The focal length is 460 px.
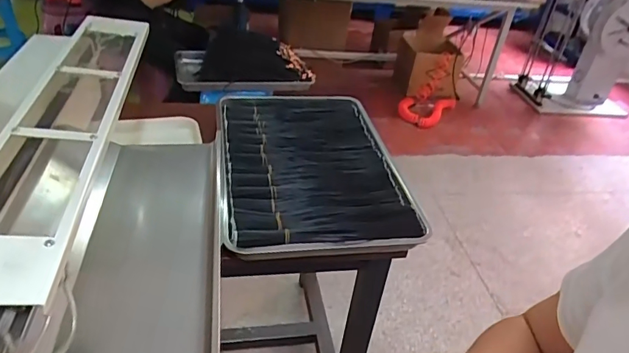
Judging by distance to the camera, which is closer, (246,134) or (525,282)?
(246,134)

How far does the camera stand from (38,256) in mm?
476

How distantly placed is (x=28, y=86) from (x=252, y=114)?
1.687ft

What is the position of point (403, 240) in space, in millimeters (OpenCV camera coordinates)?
(162, 116, 849)

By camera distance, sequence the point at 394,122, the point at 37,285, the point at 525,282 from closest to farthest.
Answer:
1. the point at 37,285
2. the point at 525,282
3. the point at 394,122

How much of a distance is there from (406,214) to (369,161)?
0.736ft

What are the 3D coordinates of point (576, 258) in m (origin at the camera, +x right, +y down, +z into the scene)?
(1.191, 0.372, 2.107)

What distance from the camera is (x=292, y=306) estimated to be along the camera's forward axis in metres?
1.66

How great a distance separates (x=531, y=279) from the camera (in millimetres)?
1930

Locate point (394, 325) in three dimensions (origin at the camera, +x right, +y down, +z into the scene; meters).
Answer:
(0.279, 0.523, 1.629)

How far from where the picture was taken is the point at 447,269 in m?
1.90

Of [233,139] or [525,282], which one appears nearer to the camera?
[233,139]

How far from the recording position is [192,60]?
213.9 centimetres

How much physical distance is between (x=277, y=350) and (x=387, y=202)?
0.75 m

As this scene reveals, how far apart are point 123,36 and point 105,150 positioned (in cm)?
29.7

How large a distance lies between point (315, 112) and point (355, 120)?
0.11 m

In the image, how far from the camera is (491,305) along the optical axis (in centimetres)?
177.7

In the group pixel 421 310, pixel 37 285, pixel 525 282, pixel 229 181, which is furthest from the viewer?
pixel 525 282

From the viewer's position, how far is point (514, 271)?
6.432ft

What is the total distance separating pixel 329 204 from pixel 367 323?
0.35 meters

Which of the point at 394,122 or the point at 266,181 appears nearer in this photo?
the point at 266,181

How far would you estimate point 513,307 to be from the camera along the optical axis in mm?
1767

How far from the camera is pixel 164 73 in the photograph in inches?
82.54
